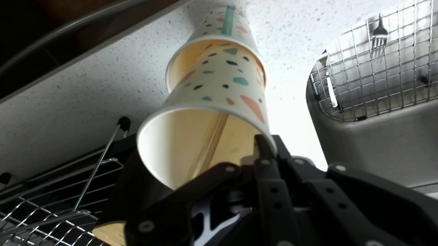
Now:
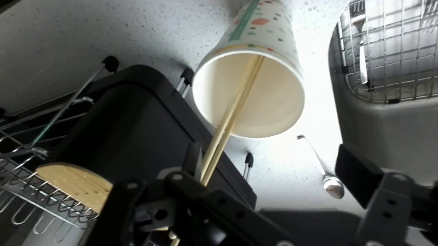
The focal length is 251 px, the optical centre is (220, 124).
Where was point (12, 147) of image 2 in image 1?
[29, 209]
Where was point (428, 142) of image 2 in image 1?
[396, 150]
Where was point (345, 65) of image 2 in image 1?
[317, 93]
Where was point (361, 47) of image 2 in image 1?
[328, 78]
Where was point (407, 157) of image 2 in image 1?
[381, 165]
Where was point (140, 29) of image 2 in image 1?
[150, 93]
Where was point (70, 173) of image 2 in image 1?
hidden
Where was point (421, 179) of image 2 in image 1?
[396, 184]
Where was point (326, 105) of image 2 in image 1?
[310, 135]
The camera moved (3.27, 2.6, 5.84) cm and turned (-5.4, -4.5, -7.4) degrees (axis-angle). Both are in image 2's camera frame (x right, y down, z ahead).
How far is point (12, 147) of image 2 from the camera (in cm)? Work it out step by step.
Match in image 1: (29, 209)
Lens distortion: small
Without the rotation = (29, 209) rotated by (5.4, 4.5, 7.4) degrees = (55, 158)
Shift in x = 55 - 12 = 43 px
Pixels from centre = 55 - 220 = -165 px
Depth = (focal length * move right - pixels from centre * move ahead) / shift = (251 * 3.27 - (-165) * 5.84) / 43 = (820.77 - (-963.6)) / 43 = 1784.37 / 43 = 41.5 cm
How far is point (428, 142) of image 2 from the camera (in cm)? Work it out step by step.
Match in image 1: (396, 150)
Lens distortion: small
Without the rotation = (396, 150) rotated by (5.4, 4.5, 7.4) degrees = (422, 152)
Shift in y = 152 - 142 = 10 px
Pixels from centre = 152 - 124 = 28 px
Depth = (focal length * move down - pixels from centre * move ahead) / shift = (251 * 2.6 - 28 * 5.84) / 10 = (652.6 - 163.52) / 10 = 489.08 / 10 = 48.9 cm
